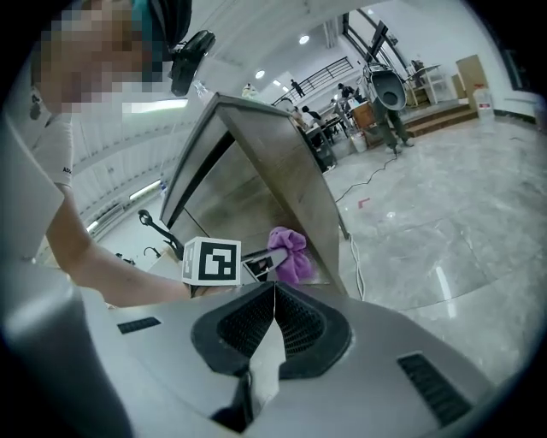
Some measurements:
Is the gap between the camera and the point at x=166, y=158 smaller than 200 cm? no
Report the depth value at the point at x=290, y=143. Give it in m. roughly 0.373 m
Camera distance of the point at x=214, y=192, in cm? roughly 31.7 cm
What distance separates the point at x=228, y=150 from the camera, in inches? roughly 9.0 in
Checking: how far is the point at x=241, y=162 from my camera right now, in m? roughly 0.235 m
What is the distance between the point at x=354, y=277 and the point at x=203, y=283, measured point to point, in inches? roughly 24.2 in
